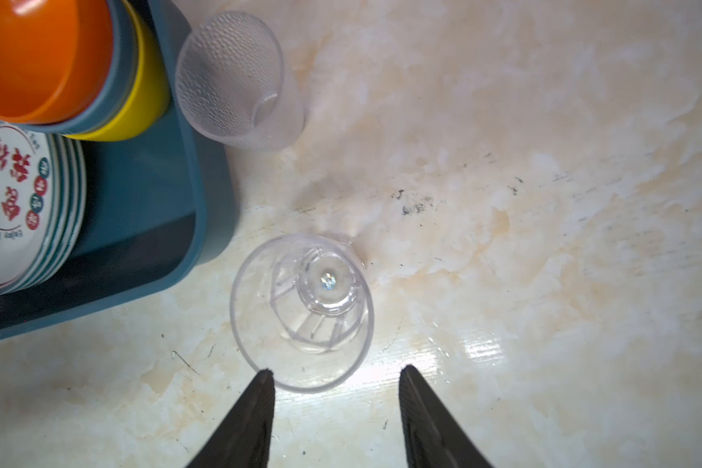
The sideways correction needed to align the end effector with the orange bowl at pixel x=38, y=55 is 20.6cm to the left.
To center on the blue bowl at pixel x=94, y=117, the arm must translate left.
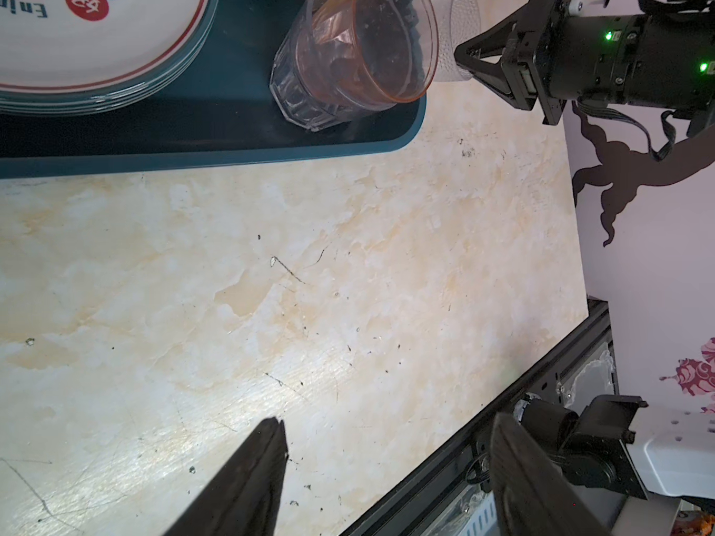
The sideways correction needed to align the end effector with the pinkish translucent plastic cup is 1.3cm to the left.
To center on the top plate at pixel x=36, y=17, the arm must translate left.
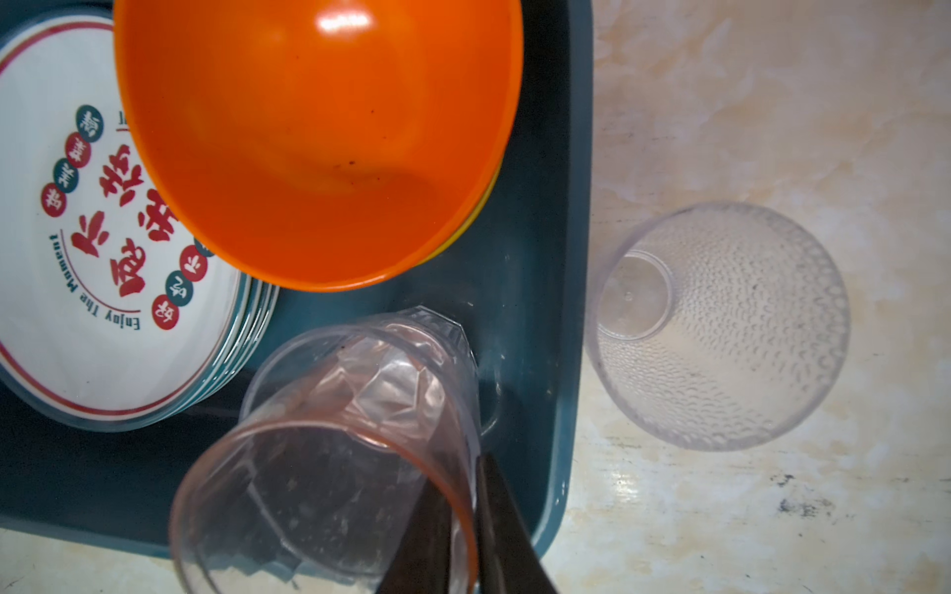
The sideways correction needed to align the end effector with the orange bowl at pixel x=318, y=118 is 5.1cm to the left.
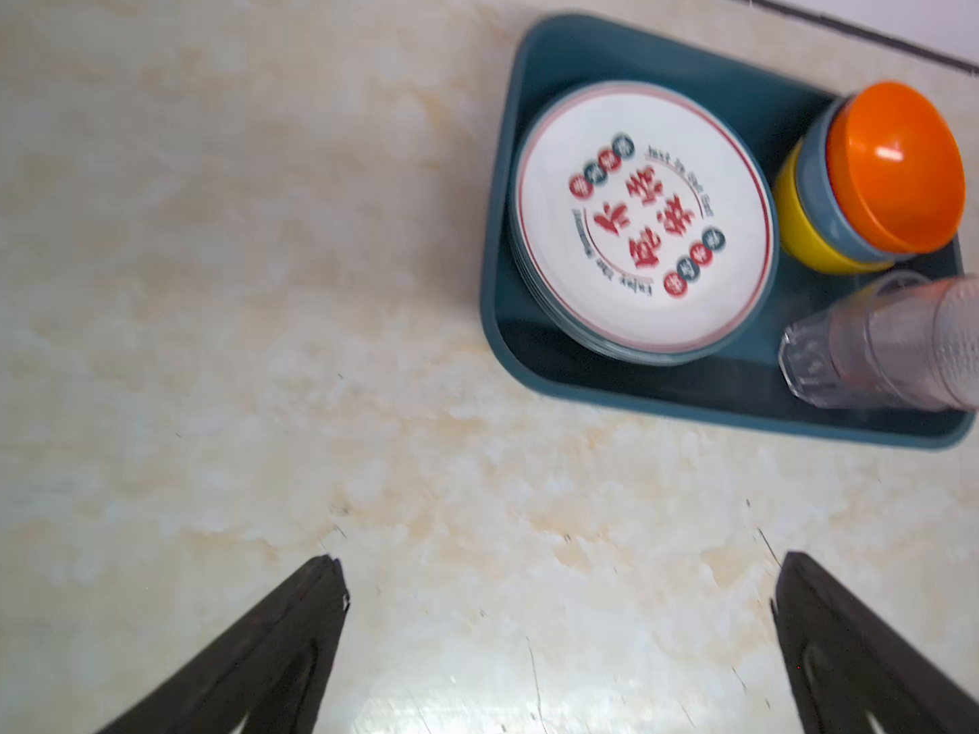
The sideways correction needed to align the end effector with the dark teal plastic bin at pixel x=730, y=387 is 13.9cm to the right.
